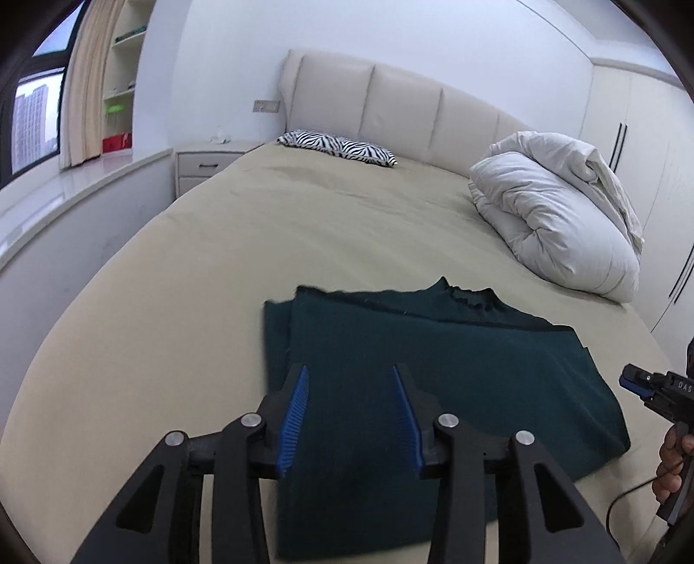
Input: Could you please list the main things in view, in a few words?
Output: Bed, dark garment, duvet, zebra-print fabric, nightstand, window, wardrobe, grippers
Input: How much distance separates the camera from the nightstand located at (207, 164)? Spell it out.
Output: One thousand two hundred thirty-six millimetres.
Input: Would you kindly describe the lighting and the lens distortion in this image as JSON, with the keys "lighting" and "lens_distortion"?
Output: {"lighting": "soft and fairly even", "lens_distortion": "noticeable wide-angle curvature"}
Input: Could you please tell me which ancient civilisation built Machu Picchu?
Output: Machu Picchu was built by the Inca civilisation.
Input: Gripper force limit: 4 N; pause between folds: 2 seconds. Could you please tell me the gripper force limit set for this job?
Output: The gripper force limit is 4 N.
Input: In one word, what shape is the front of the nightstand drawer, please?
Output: Rectangular
